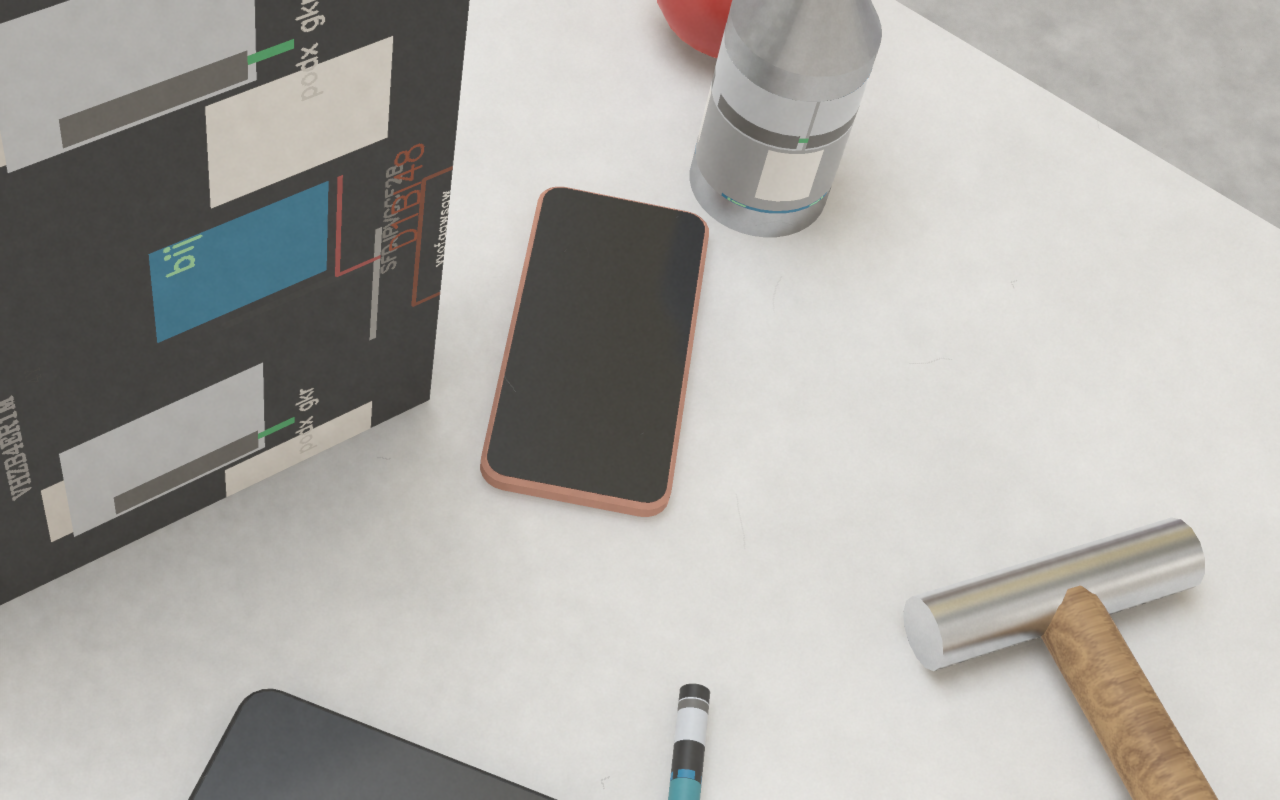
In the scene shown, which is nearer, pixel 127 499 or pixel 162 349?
pixel 162 349

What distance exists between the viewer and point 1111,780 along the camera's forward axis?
65.4cm

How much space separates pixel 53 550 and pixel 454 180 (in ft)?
0.759

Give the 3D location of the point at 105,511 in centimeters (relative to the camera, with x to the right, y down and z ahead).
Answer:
(-17.6, 3.7, 62.6)

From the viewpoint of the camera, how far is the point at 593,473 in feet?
2.250

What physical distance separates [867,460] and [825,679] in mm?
96

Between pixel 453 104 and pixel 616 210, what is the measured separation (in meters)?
0.192

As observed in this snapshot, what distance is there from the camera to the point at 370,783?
1.986ft

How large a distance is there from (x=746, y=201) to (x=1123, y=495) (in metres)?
0.187

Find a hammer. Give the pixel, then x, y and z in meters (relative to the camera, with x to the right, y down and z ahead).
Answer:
(1081,640), at (0.153, 0.083, 0.658)

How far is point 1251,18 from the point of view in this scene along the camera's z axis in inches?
93.07

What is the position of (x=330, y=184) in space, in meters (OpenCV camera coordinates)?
(-0.093, -0.064, 0.567)

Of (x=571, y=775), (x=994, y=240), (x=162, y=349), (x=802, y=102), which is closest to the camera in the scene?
(x=162, y=349)

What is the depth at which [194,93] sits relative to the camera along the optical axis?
501mm

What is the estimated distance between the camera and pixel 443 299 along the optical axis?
28.81 inches

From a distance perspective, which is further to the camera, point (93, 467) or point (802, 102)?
point (802, 102)

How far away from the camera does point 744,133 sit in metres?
0.732

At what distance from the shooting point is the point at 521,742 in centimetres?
63.0
